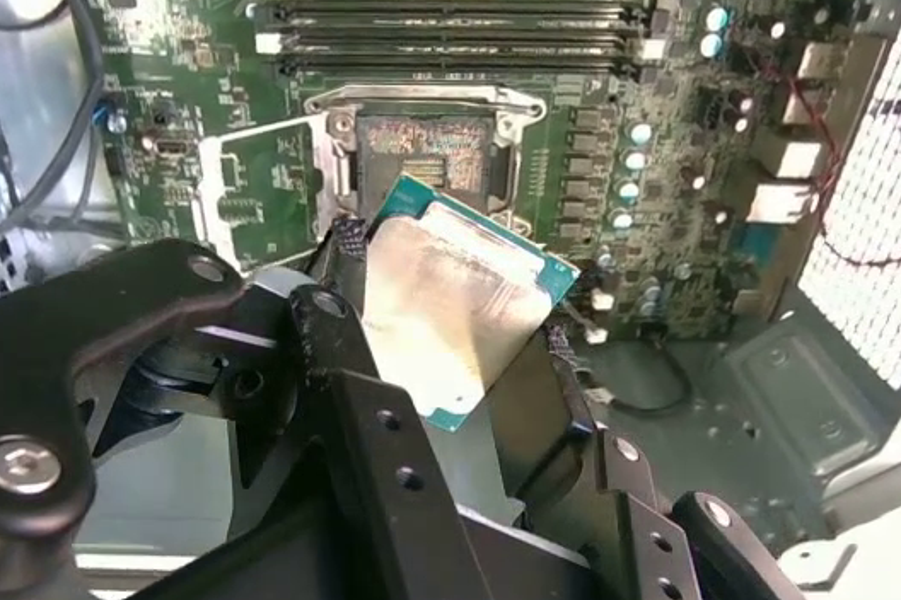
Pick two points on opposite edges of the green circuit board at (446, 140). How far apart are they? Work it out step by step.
Actual size ≈ 28.5 cm
Edges: (106, 140), (755, 140)
Size in pixels = 755 − 106 = 649 px
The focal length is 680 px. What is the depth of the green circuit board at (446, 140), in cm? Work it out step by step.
Depth = focal length × actual size / size in pixels = 680 × 28.5 / 649 = 29.9 cm
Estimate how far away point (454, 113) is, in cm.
28.6
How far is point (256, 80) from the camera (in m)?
0.283
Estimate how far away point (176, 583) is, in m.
0.062
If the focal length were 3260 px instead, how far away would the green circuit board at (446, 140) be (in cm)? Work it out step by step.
Depth = focal length × actual size / size in pixels = 3260 × 28.5 / 649 = 143.2 cm
